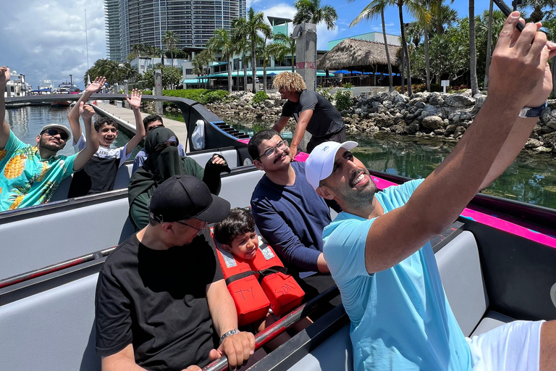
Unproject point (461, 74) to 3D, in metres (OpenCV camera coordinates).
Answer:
(13.43, -8.08, 26.56)

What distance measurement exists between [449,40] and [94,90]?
2845 cm

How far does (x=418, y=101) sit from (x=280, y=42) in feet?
84.7

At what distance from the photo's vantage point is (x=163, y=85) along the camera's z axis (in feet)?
177

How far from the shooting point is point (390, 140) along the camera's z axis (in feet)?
48.4

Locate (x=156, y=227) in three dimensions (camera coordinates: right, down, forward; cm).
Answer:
(-49, 17, 147)

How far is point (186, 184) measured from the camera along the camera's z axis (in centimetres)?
145

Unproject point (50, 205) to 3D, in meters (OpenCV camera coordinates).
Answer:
(-1.44, 0.13, 2.29)

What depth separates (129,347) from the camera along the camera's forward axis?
133cm

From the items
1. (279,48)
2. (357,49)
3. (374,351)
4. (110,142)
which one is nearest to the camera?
(374,351)

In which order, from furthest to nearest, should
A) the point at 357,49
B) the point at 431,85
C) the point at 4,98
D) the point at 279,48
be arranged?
the point at 279,48, the point at 357,49, the point at 431,85, the point at 4,98

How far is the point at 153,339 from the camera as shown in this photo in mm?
1382

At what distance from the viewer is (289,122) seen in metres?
21.0

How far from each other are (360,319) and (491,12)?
63.6 feet

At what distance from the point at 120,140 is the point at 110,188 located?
8617 millimetres

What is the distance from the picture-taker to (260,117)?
2625 centimetres

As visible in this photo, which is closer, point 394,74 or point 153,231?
point 153,231

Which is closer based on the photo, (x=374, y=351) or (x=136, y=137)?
(x=374, y=351)

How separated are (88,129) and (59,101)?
3.67ft

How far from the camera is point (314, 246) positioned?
2.03 metres

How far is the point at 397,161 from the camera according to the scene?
35.2ft

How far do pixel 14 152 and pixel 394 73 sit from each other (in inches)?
1370

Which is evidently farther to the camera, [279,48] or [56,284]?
[279,48]
